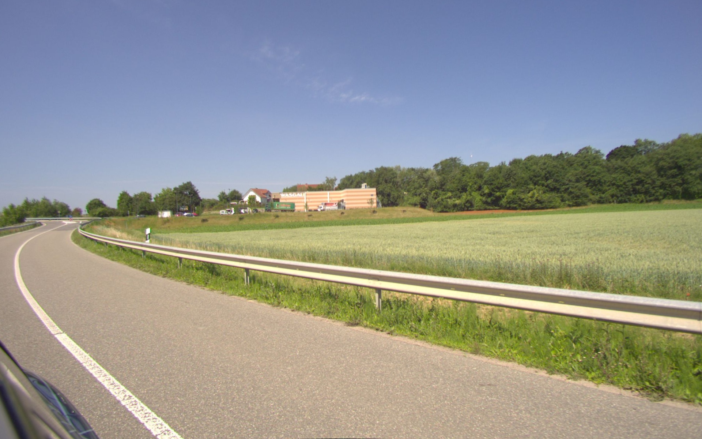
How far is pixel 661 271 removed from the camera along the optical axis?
9.73m

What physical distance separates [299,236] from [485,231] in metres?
17.5

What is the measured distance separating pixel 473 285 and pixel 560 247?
6.68 meters

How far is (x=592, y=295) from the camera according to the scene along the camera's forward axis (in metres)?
9.60

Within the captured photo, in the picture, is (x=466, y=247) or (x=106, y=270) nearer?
(x=106, y=270)

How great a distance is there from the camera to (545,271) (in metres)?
11.0

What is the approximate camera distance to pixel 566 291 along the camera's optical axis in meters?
10.3

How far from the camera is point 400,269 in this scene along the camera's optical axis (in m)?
14.3

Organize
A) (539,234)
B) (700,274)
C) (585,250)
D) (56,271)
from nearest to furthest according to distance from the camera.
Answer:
(700,274), (56,271), (585,250), (539,234)

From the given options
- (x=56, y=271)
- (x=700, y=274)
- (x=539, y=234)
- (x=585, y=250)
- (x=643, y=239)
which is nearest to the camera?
(x=700, y=274)

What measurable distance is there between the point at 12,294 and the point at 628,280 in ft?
49.8

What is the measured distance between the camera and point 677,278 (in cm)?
937

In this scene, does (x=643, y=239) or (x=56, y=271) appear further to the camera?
(x=643, y=239)

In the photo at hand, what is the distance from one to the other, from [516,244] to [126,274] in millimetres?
16041

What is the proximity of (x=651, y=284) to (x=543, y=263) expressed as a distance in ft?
8.26

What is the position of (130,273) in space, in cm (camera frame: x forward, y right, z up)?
(1170, -689, -170)

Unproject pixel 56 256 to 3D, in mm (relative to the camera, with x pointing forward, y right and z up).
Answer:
(17571, -13947, -1811)

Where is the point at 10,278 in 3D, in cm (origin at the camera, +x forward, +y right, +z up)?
(1047, -961, -167)

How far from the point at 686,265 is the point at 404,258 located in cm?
847

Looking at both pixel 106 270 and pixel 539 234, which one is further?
pixel 539 234

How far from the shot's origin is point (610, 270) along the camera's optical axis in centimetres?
1017

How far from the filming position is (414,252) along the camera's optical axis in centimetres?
1513

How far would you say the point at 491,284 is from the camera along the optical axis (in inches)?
456
